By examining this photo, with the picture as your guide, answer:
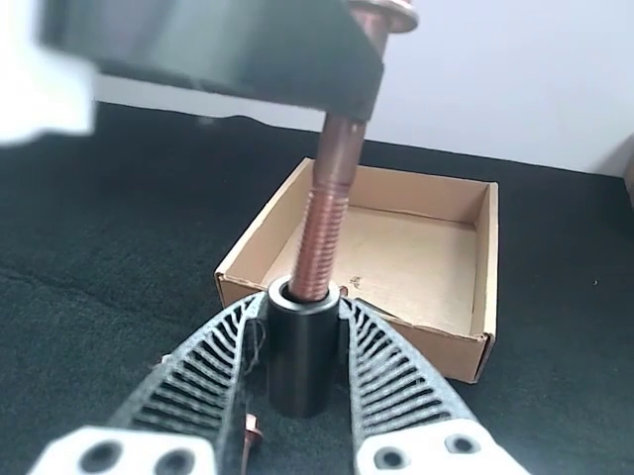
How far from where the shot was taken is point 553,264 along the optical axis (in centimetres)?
33.4

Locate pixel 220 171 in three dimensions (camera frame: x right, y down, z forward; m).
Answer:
(-0.092, -0.059, 0.450)

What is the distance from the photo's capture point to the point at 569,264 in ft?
1.094

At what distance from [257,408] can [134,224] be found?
205 mm

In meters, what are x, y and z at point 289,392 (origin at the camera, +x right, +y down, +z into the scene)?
(-0.006, 0.045, 0.125)

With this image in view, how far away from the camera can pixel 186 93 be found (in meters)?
0.547

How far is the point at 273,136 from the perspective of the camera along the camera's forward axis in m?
0.509

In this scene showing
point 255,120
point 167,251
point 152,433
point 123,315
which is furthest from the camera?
point 255,120

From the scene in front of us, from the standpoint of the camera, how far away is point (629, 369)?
0.263 meters

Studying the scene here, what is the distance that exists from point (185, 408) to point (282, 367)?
0.039 m

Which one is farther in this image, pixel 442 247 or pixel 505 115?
pixel 505 115

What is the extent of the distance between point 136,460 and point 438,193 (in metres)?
0.317

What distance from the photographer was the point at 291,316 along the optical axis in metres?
0.112

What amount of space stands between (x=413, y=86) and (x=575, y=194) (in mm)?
178

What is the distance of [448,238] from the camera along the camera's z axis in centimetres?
34.8

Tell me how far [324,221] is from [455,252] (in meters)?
0.254

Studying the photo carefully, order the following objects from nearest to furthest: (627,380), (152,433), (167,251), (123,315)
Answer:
(152,433) → (627,380) → (123,315) → (167,251)

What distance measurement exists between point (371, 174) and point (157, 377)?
292 millimetres

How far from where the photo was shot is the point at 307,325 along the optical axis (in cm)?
11.3

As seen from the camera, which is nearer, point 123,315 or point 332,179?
point 332,179

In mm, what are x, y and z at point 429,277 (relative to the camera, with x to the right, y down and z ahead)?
(83, 33, 318)

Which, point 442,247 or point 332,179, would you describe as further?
point 442,247

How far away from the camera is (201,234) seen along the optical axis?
0.368 meters
